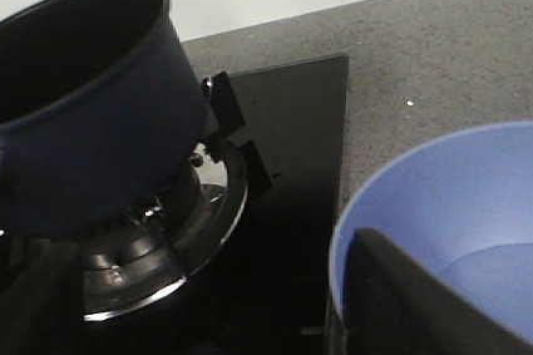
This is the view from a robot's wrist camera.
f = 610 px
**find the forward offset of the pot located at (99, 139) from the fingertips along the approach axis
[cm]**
19.8 centimetres

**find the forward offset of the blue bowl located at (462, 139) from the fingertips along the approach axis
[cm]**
17.5 centimetres

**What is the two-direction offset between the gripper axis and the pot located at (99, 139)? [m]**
0.058 metres to the left; 0.055 metres down

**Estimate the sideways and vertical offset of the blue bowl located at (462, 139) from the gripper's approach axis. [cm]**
12.2 centimetres to the right; 4.7 centimetres down

